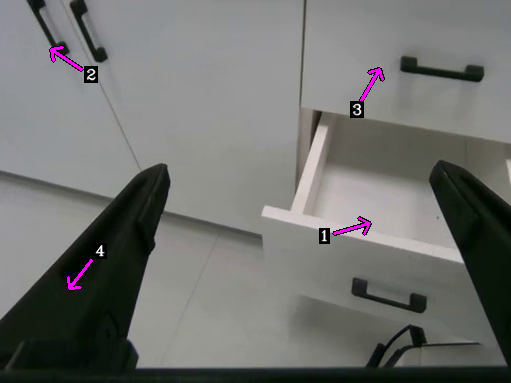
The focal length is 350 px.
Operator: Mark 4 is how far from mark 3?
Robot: Looks like 49.5 cm.
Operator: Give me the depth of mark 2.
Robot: I'd say 65.6 cm.
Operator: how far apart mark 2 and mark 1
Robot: It's about 65.5 cm.
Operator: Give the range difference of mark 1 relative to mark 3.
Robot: Depth difference is 14.2 cm.
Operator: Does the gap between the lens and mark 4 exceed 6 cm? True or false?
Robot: True
